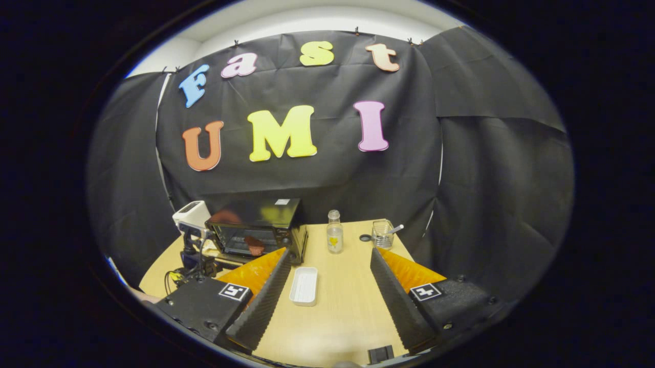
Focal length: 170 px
1. At what distance from the camera does the white tray at (303, 286) appear (mm)? A rough figure will do. Number only.
400
2. Distance between the table at (337, 312) and the surface at (326, 65) please
Use mm. A rough figure will do. Number only.
1206
3. Any idea how far the surface at (368, 146) is from the surface at (368, 157) (mm)? A rough figure will do. Number only.
64
4. Is the surface at (372, 127) nearer than 360 mm to the camera or not? Reply YES or NO.
NO
5. Distance of the table at (337, 312) from the lens (mm)? A rough figure will do. Number only.
313
6. How far from the camera would you say the surface at (405, 200) is (mm)? A rough figure will do. Number only.
903
